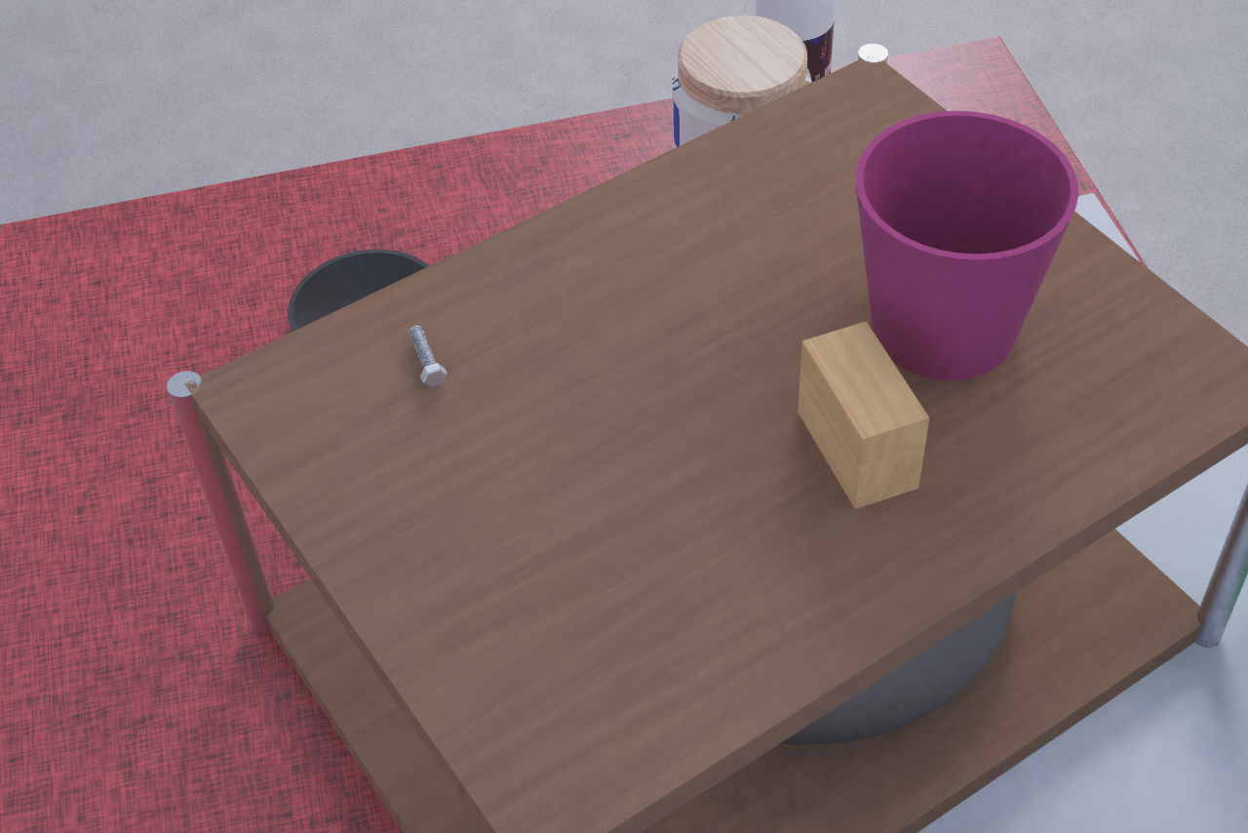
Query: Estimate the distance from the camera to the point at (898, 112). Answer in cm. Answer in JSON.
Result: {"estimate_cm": 82.8}
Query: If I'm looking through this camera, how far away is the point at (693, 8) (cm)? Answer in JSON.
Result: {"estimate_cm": 240.2}
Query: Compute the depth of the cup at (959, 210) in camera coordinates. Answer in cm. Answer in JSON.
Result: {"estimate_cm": 72.8}
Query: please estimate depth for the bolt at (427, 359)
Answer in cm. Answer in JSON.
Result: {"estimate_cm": 72.5}
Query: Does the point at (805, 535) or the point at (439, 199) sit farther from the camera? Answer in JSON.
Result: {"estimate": "point at (439, 199)"}
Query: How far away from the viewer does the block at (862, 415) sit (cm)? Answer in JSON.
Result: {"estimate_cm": 65.1}
